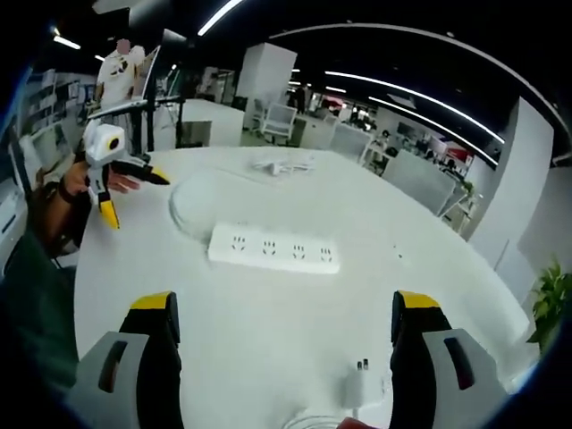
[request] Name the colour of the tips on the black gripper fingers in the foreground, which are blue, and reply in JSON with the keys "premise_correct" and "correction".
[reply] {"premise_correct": false, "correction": "The tips of the gripper fingers are yellow, not blue."}
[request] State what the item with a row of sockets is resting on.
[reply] On the white table
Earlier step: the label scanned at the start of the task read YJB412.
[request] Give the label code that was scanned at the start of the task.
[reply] YJB412
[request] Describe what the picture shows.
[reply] A wide-angle view between two gripper fingers shows a white table with a power strip and a white plug on it, with another gripper at the left and an office in the background.
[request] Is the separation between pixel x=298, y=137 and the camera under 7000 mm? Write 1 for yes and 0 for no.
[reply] 1
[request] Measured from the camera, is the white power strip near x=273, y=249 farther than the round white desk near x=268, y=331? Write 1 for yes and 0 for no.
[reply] 1
